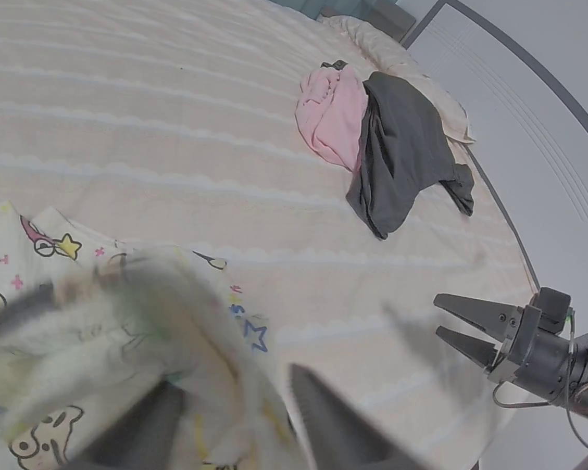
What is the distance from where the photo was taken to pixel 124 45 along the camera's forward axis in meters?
0.30

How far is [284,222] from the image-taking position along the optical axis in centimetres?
29.1

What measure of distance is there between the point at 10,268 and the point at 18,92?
0.762 feet

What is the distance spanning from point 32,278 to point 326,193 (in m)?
0.33

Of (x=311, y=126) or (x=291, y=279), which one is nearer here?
(x=291, y=279)

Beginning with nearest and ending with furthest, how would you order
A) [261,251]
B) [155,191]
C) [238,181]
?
1. [155,191]
2. [261,251]
3. [238,181]

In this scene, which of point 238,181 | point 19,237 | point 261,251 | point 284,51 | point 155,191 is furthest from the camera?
point 284,51

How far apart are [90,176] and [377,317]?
1.087 ft

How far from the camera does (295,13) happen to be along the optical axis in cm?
88.4

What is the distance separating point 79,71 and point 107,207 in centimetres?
22.2

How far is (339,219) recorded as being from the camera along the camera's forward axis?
0.34 m

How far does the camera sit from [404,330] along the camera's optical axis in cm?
31.9

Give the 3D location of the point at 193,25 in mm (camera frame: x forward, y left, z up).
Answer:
(431, 184, 425)

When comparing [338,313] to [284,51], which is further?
[284,51]

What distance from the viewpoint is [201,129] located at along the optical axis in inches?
11.58

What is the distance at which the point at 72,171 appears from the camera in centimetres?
18.5

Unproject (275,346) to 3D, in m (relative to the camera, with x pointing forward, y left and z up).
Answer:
(0.219, 0.013, -0.094)

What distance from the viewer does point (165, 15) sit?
406mm

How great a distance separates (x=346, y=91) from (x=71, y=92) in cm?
39.2

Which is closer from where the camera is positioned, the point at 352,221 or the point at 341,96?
the point at 352,221

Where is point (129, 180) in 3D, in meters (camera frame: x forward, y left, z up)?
(0.214, 0.148, 0.051)

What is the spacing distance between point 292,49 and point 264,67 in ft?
0.67

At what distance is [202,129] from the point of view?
29.4cm
